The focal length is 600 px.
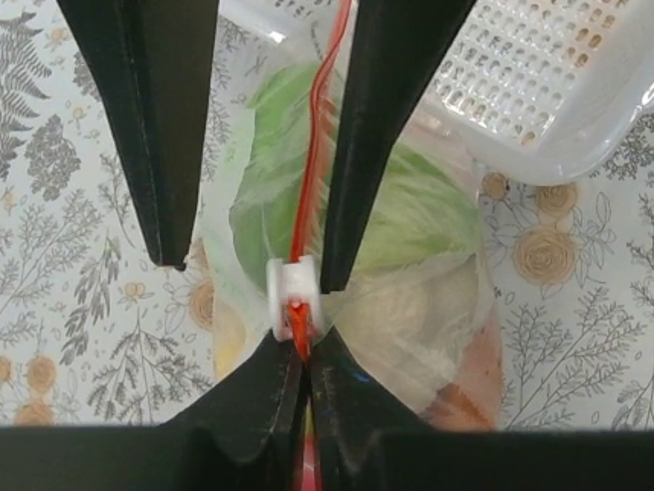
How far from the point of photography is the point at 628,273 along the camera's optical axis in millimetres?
384

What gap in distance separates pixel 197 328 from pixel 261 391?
0.371m

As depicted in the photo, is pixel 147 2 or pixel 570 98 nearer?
pixel 147 2

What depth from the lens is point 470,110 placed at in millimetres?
422

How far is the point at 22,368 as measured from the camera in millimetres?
482

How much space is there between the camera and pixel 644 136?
1.292ft

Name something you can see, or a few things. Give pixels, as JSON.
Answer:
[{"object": "slider", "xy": [294, 295]}]

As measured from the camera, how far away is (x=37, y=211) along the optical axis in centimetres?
50.2

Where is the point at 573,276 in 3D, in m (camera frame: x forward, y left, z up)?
(0.391, -0.161, -0.020)

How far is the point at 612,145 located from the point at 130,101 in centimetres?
27.0

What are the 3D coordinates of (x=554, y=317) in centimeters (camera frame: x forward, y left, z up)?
(39.0, -14.7, -4.7)

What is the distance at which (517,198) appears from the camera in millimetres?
408

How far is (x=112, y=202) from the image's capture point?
485mm

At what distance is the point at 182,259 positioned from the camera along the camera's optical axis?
119 mm

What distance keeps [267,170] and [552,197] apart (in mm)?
293

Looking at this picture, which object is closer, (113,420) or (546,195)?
(546,195)

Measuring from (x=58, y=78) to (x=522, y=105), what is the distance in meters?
0.387

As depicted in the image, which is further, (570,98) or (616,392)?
(570,98)
